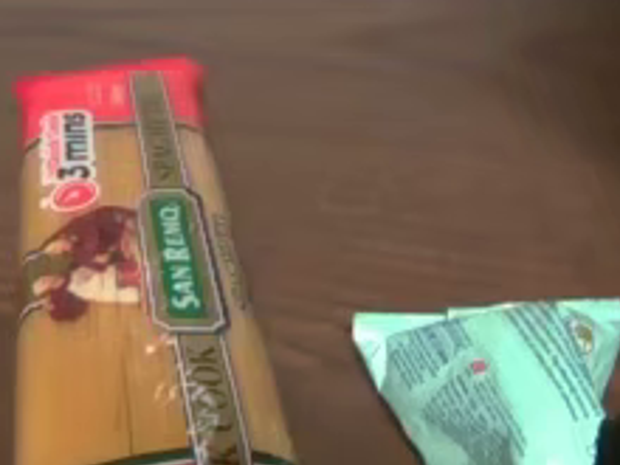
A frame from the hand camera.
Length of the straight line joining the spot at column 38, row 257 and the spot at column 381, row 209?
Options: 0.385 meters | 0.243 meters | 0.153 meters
0.153 meters
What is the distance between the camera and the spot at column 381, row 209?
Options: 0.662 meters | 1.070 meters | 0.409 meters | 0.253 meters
0.409 meters
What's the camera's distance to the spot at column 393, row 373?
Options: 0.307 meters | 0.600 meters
0.307 meters
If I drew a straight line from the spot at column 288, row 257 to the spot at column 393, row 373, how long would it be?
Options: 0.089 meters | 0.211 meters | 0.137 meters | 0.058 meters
0.089 meters
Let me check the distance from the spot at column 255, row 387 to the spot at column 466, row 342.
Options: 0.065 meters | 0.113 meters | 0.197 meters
0.065 meters
